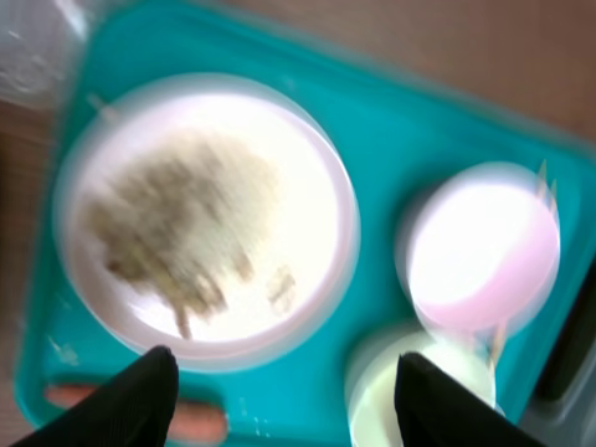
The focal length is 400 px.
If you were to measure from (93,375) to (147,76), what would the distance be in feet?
0.685

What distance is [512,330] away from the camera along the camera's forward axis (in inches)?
14.38

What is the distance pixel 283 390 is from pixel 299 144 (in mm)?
195

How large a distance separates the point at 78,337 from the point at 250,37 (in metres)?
0.229

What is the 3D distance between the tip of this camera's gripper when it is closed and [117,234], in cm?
19.4

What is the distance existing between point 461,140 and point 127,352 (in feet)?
0.948

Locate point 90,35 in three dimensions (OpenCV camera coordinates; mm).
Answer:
(-120, -109, 229)

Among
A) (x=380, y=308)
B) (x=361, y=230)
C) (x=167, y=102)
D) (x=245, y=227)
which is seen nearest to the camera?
(x=167, y=102)

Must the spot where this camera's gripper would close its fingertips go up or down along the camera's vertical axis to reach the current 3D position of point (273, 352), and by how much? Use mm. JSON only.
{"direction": "down", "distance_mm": 65}

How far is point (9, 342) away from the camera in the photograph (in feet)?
0.865

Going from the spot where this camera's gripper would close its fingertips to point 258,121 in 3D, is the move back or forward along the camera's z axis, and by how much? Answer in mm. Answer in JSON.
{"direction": "forward", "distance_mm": 164}

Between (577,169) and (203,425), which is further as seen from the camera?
(577,169)

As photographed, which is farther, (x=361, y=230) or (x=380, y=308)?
(x=380, y=308)

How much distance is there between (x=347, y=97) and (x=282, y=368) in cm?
20.9

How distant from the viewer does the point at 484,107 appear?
0.995 feet

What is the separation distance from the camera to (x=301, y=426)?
1.103 feet

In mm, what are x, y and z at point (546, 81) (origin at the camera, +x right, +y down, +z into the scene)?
(191, -109, 311)

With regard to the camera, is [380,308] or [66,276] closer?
[66,276]

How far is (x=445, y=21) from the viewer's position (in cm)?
28.0

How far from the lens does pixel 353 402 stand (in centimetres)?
29.1

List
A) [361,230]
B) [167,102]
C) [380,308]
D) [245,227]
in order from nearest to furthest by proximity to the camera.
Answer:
[167,102], [245,227], [361,230], [380,308]

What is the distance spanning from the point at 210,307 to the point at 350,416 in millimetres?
128

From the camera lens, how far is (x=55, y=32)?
224mm

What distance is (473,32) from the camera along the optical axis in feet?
0.942

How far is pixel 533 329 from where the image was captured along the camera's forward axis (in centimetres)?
36.5

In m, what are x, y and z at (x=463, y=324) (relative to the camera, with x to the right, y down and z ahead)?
(0.120, 0.073, 0.294)

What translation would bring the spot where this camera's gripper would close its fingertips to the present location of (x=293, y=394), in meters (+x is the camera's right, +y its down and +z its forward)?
(-0.001, 0.105, 0.232)
